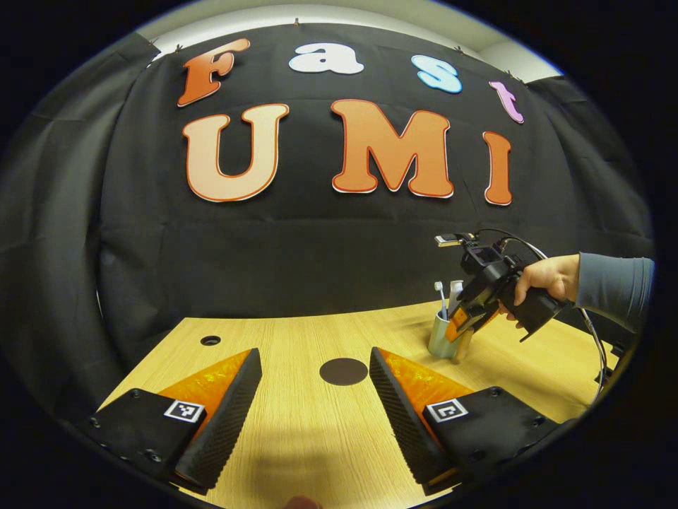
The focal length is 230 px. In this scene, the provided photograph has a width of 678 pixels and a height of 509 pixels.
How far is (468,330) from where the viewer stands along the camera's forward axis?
0.35 meters

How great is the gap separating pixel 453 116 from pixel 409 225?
471 mm

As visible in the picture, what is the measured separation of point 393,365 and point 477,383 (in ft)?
1.18

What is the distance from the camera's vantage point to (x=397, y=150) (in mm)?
558

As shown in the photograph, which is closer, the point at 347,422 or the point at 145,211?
the point at 347,422

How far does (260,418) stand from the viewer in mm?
235

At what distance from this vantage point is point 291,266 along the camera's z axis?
23.61 inches

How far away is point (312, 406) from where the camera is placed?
277mm

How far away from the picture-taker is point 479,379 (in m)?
0.31

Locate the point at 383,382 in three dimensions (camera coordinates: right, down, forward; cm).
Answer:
(2.7, 8.0, 10.6)

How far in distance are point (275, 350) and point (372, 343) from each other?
22.2cm

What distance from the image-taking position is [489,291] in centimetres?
28.1

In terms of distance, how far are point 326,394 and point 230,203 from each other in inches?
21.21

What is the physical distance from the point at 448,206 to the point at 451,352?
0.48 metres

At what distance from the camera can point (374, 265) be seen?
64.6 centimetres

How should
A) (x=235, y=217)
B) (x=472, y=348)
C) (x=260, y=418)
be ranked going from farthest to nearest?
1. (x=235, y=217)
2. (x=472, y=348)
3. (x=260, y=418)

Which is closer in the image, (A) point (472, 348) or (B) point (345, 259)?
(A) point (472, 348)

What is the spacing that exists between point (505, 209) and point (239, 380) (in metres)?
0.95

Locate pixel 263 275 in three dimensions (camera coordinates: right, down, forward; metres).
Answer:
(-0.208, 0.065, 0.592)

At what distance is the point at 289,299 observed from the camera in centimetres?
62.5

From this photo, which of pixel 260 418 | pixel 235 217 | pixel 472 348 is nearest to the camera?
pixel 260 418

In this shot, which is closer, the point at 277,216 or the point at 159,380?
the point at 159,380

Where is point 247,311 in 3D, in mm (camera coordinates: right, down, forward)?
(-269, 192, 611)
